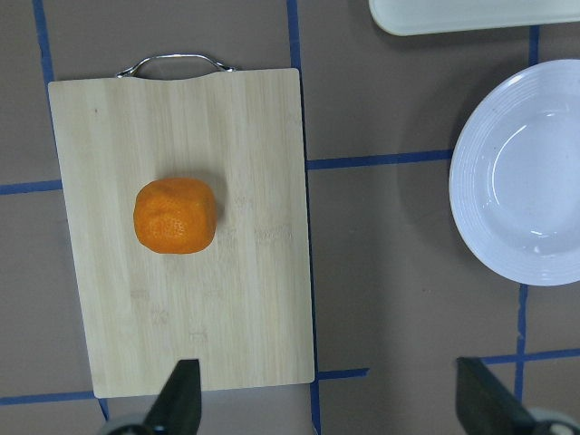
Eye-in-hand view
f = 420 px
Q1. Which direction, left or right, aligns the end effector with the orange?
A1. left

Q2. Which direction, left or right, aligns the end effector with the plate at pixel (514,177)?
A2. right

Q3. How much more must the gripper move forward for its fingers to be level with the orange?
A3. about 20.6 centimetres

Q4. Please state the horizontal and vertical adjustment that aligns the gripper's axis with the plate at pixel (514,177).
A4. 22.4 centimetres right and 7.1 centimetres up

